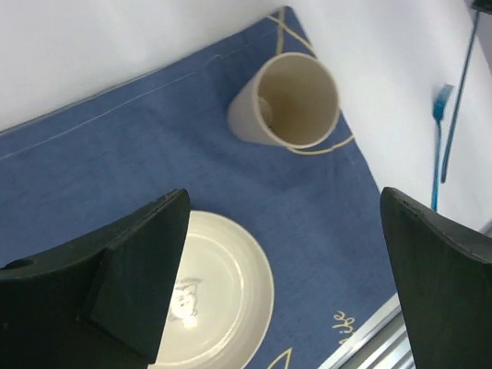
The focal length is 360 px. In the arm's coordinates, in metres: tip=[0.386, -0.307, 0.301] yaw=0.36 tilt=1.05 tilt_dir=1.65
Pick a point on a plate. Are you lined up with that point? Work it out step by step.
Plate: at (219, 313)
Where the gripper would land if it went straight down: (179, 193)
Offset right in the picture: about 0.050 m
Offset up in the picture: about -0.136 m
Picture right, in the arm's axes = (cos(yaw), sin(yaw)) = (cos(0.36), sin(0.36)) = (0.936, 0.352)
Picture up, in the arm's axes = (-sin(yaw), cos(yaw)) = (-0.352, 0.936)
Move = offset right * picture right + offset up * picture up = 0.050 * (0.936, 0.352) + (-0.136) * (-0.352, 0.936) = (0.095, -0.110) m
Goal = tip + move = (0.386, -0.307) + (0.095, -0.110) = (0.481, -0.417) m
Distance to move = sqrt(0.095^2 + (-0.110)^2) = 0.145 m
Lined up (within 0.02 m)? 0.145 >= 0.02, so no
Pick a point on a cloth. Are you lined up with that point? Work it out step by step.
Cloth: at (64, 173)
Where the gripper would land if it went straight down: (179, 193)
Offset right in the picture: about -0.110 m
Offset up in the picture: about 0.019 m
Picture right, in the arm's axes = (cos(yaw), sin(yaw)) = (cos(0.36), sin(0.36)) = (0.936, 0.352)
Picture up, in the arm's axes = (-sin(yaw), cos(yaw)) = (-0.352, 0.936)
Move = offset right * picture right + offset up * picture up = -0.110 * (0.936, 0.352) + 0.019 * (-0.352, 0.936) = (-0.110, -0.021) m
Goal = tip + move = (0.386, -0.307) + (-0.110, -0.021) = (0.276, -0.328) m
Distance to move = sqrt((-0.110)^2 + (-0.021)^2) = 0.112 m
Lined up (within 0.02 m)? 0.112 >= 0.02, so no
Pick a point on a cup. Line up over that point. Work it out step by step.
Cup: at (287, 108)
Where the gripper would land if it went straight down: (179, 193)
Offset right in the picture: about 0.114 m
Offset up in the picture: about 0.098 m
Picture right, in the arm's axes = (cos(yaw), sin(yaw)) = (cos(0.36), sin(0.36)) = (0.936, 0.352)
Picture up, in the arm's axes = (-sin(yaw), cos(yaw)) = (-0.352, 0.936)
Move = offset right * picture right + offset up * picture up = 0.114 * (0.936, 0.352) + 0.098 * (-0.352, 0.936) = (0.072, 0.132) m
Goal = tip + move = (0.386, -0.307) + (0.072, 0.132) = (0.458, -0.175) m
Distance to move = sqrt(0.072^2 + 0.132^2) = 0.150 m
Lined up already (within 0.02 m)? 0.150 >= 0.02, so no
